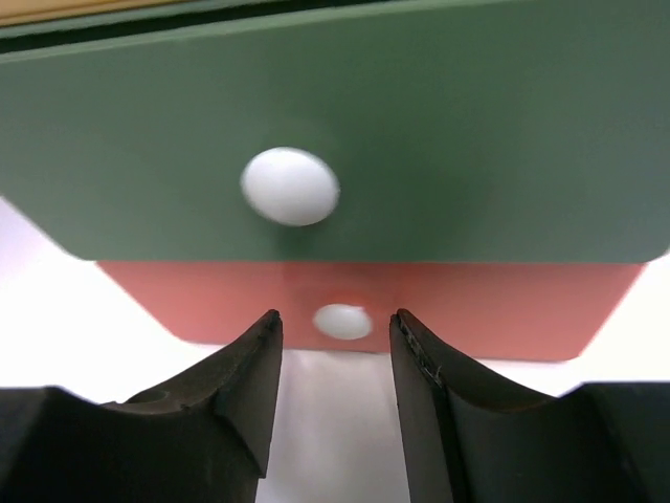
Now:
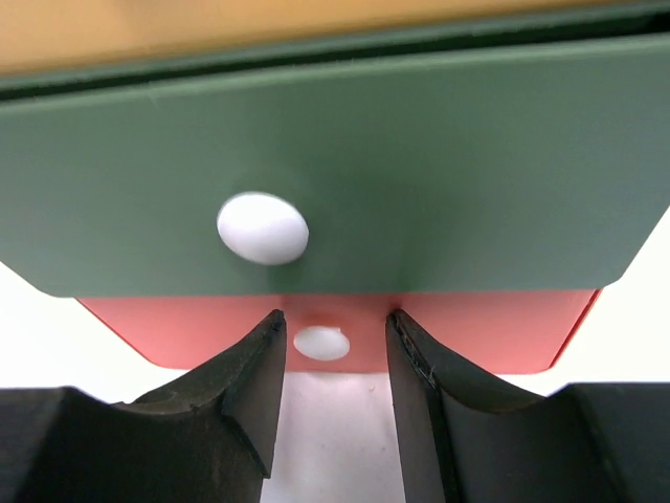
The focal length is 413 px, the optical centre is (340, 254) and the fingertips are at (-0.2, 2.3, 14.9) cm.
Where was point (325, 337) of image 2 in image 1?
[346, 314]
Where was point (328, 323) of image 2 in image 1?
[350, 297]
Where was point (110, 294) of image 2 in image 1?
[127, 259]
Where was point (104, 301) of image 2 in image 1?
[122, 265]
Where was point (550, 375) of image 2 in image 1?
[575, 366]
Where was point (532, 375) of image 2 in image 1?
[556, 365]
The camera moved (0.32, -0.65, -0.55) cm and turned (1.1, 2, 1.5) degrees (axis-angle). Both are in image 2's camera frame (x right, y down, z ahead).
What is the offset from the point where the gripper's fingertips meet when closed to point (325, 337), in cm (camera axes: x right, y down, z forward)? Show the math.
In image 1: (346, 314)
Lens distortion: small
Corrected for the turn = (346, 314) rotated by (-1.1, -2, -1.5) degrees = (333, 322)
Shift in y = 322 − 337 = -15 px
Pixels from centre = 322 − 254 = 68 px
Depth = (focal length × move down − pixels from centre × move ahead) ÷ shift = (413 × (-0.65) − 68 × (-0.55)) ÷ (-15) = (-268.45 − (-37.4)) ÷ (-15) = -231.05 ÷ (-15) = 15.4 cm
Right of the camera = (x − centre x) × depth ÷ focal length = (325 − 340) × 15.4 ÷ 413 = -0.6 cm
Down from the camera = (y − centre y) × depth ÷ focal length = (337 − 254) × 15.4 ÷ 413 = 3.1 cm
Offset = (right, down, depth) − fingertips = (-0.6, 3.1, 15.4) − (-0.2, 2.3, 14.9) = (-0.4, 0.8, 0.5) cm
Between the fingers? yes
